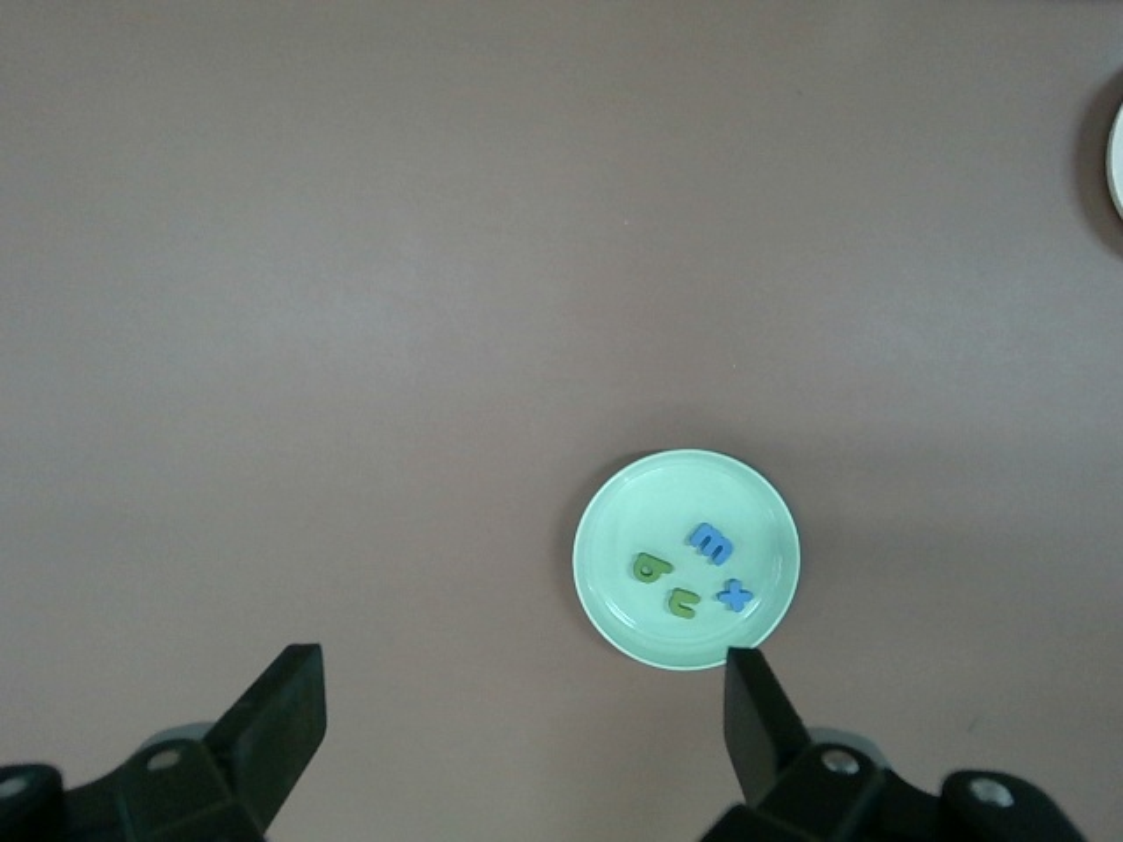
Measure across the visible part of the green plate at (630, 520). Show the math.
Physical size ≈ 20.1 cm
Opposite edges: (584, 612), (787, 506)
Size in the image = sqrt((787 - 584)^2 + (612 - 506)^2) = 229 px
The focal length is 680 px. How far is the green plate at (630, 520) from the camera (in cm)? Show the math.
Depth = focal length * physical size / size in the image = 680 * 20.1 / 229 = 59.7 cm
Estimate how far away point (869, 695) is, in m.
0.636
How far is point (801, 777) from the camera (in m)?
0.102
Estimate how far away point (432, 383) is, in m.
0.615
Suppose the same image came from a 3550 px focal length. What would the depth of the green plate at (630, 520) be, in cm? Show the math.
Depth = focal length * physical size / size in the image = 3550 * 20.1 / 229 = 311.6 cm
